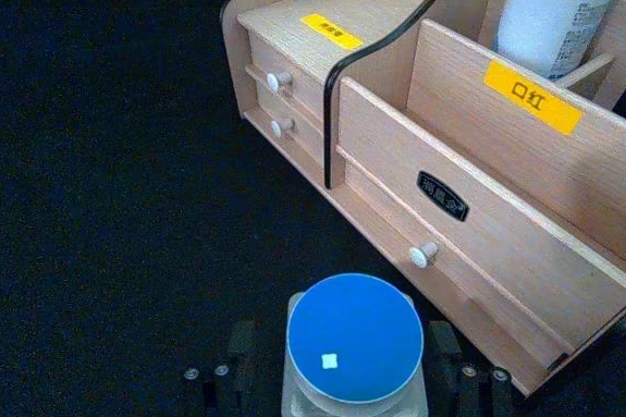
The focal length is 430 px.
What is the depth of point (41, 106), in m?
0.357
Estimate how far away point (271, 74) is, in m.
0.269
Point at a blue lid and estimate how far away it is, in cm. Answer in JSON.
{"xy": [354, 338], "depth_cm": 16.7}
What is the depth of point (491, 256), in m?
0.188
